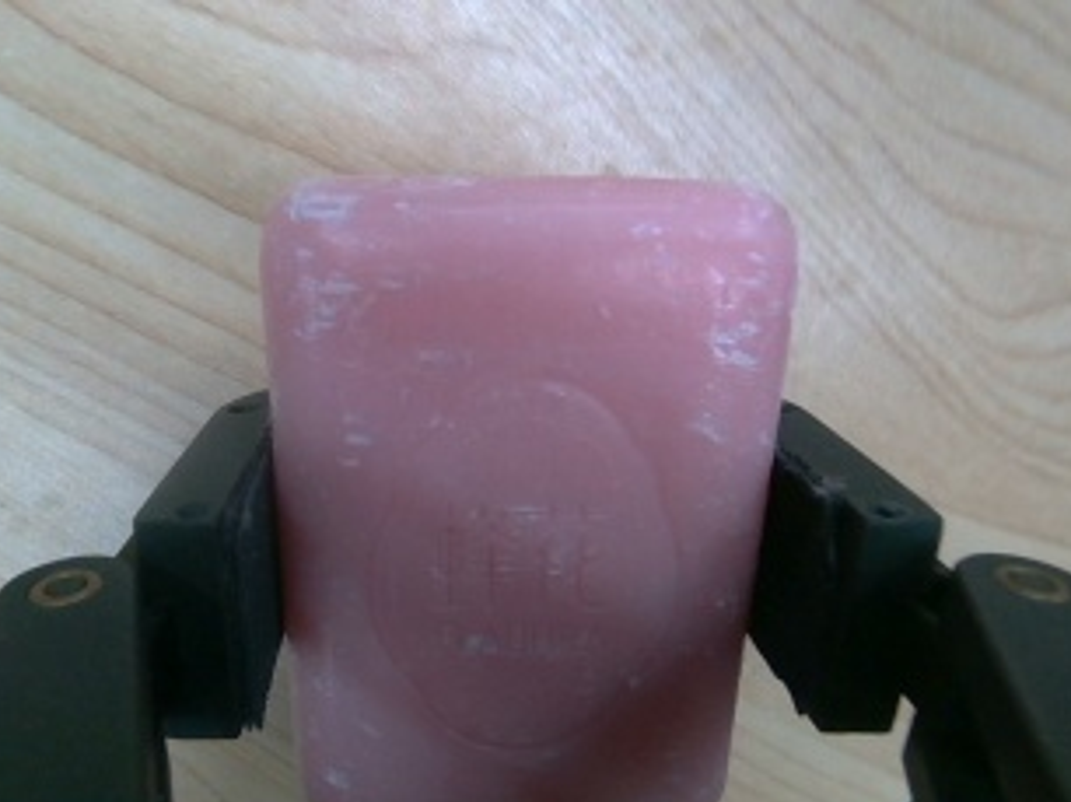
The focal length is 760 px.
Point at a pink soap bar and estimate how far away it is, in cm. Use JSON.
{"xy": [526, 327], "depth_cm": 6.8}
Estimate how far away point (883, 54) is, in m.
0.103
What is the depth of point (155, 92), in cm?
10.2
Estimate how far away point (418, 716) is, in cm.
8.0
